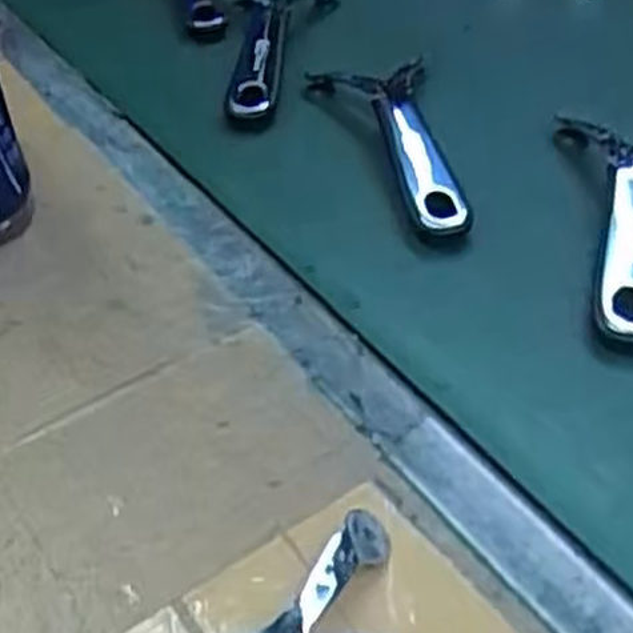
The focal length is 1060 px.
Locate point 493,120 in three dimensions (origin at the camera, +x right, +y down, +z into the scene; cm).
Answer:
(11.4, -12.7, 68.3)

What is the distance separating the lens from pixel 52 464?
500 millimetres

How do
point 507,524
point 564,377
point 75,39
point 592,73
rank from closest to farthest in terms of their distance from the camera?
point 507,524, point 564,377, point 592,73, point 75,39

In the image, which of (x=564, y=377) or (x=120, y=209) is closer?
(x=564, y=377)

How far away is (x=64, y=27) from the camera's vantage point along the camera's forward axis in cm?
90.3

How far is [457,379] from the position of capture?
20.57 inches

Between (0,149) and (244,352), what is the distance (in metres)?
0.187

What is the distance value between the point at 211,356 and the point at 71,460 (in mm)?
90

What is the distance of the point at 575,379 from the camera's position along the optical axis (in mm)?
520

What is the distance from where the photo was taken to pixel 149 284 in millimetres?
589

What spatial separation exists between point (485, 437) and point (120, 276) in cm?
22.6

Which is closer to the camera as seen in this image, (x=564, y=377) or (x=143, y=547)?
(x=143, y=547)

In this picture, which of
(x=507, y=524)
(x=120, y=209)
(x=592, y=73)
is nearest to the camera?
(x=507, y=524)

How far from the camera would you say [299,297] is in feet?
1.863

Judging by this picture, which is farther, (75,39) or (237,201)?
(75,39)

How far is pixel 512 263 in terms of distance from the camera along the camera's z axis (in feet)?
1.887

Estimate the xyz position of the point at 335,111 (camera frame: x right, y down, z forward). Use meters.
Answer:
(0.012, -0.138, 0.703)

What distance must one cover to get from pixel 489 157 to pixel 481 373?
180mm

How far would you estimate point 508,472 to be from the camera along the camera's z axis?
487 millimetres

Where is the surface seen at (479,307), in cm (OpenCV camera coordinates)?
(8.3, -0.6, 55.5)

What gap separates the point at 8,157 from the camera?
23.50 inches

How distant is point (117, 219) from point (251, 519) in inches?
9.21

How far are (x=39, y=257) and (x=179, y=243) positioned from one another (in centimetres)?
8.5
